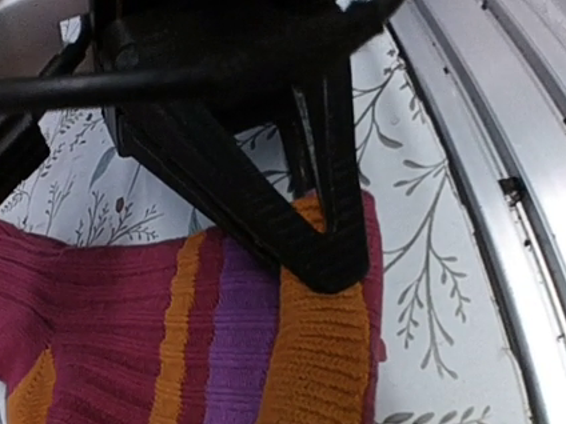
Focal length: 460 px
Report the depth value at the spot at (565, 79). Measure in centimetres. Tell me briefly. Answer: Around 13.8 cm.
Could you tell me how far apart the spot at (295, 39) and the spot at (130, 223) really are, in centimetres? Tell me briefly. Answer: I get 12.0 cm.
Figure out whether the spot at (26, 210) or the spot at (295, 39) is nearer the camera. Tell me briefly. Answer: It's the spot at (295, 39).
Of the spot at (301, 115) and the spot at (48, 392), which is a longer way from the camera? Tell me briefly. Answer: The spot at (48, 392) sits farther back.
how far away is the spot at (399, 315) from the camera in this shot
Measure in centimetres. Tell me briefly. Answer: About 12.8 cm.
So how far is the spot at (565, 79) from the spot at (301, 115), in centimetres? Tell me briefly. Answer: Roughly 9.8 cm.
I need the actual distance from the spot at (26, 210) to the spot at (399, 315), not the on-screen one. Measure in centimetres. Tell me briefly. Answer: 22.1 cm
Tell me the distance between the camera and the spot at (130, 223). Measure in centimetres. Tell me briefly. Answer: About 19.4 cm.
